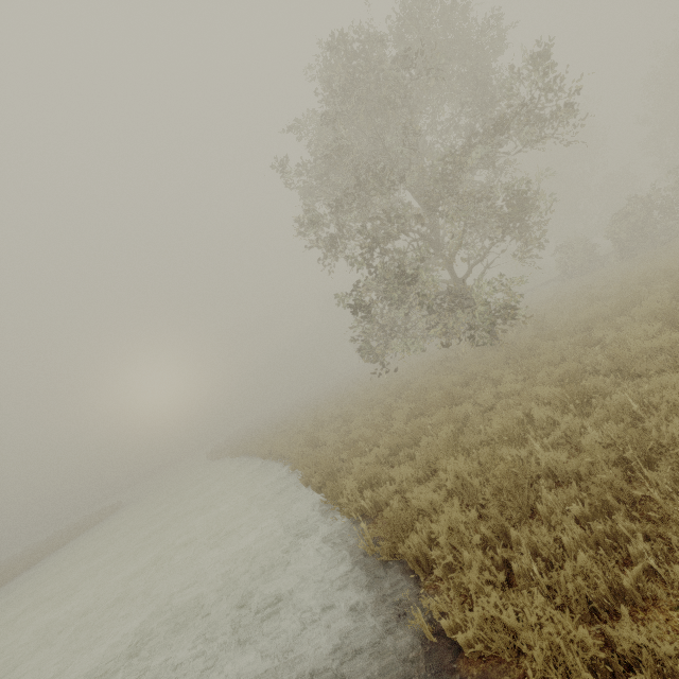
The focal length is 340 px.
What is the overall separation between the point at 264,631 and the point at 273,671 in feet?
2.96

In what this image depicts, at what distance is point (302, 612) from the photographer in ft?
16.1

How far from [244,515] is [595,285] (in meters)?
19.0

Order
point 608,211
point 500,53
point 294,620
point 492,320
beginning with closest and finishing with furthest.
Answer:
point 294,620
point 492,320
point 500,53
point 608,211

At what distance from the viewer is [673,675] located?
2.12 metres

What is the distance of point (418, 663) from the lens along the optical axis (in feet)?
10.6

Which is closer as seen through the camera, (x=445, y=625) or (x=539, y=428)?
(x=445, y=625)

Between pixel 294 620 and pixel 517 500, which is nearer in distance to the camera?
pixel 517 500

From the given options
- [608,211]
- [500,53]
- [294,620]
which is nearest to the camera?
[294,620]

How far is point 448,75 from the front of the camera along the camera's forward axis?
534 inches

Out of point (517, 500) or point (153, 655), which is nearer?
point (517, 500)

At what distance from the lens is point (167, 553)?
38.3 ft

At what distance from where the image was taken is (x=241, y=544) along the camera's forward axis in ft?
29.4

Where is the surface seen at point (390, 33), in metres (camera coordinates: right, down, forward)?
(1.95, -11.60, 12.87)

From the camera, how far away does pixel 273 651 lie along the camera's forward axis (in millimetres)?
4441

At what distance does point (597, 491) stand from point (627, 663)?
1557 mm

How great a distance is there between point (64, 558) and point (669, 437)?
2941 cm

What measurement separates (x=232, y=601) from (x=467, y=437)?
5491 mm

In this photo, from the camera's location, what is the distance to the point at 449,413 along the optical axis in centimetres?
784

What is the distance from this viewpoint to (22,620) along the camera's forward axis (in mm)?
12438
